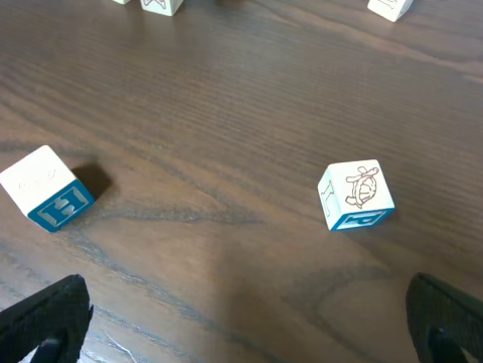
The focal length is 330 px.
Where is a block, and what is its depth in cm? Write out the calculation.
Location: (47, 192)
Opposite edges: (23, 159), (68, 220)
Size in pixels = sqrt((68 - 23)**2 + (220 - 159)**2) = 76 px
Actual size ~ 4.1 cm
Distance = focal length * actual size / size in pixels = 330 * 4.1 / 76 = 17.8 cm
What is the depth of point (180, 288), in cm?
17.6
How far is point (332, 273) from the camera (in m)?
0.183
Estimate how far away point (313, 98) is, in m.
0.242
